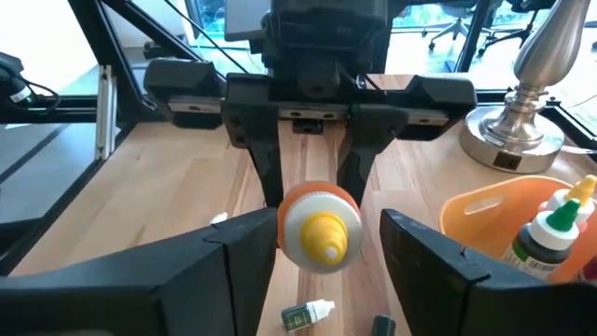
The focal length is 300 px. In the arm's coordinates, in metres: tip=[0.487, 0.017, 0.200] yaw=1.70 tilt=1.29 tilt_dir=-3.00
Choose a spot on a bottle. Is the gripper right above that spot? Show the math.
Bottle: pixel (539, 248)
Where the gripper would land: (332, 221)
Error right in the image ≈ 0.166 m
Error up in the image ≈ 0.073 m, ignoring height (the point only appears below the landing spot because of the viewpoint)
Image right, in the arm's axes = (cos(yaw), sin(yaw)) = (cos(1.70), sin(1.70)) = (-0.129, 0.992)
Image up, in the arm's axes = (-sin(yaw), cos(yaw)) = (-0.992, -0.129)
Move = error right × image right + error up × image up = 0.166 × (-0.129, 0.992) + 0.073 × (-0.992, -0.129) = (-0.094, 0.155) m
Goal = tip + move = (0.487, 0.017) + (-0.094, 0.155) = (0.393, 0.172) m
Length of the move = √((-0.094)² + 0.155²) = 0.181 m
Lined up (within 0.02 m)? 0.181 ≥ 0.02, so no
